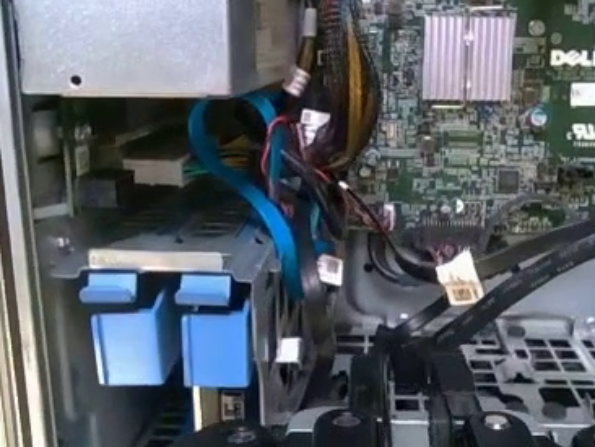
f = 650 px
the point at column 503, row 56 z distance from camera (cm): 29.7
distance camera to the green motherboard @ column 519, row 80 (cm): 30.9
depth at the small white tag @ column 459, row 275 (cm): 22.5
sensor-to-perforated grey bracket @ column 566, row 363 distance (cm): 32.3
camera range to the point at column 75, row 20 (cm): 18.5
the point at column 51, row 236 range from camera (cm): 21.9
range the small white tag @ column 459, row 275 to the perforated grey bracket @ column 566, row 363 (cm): 13.8
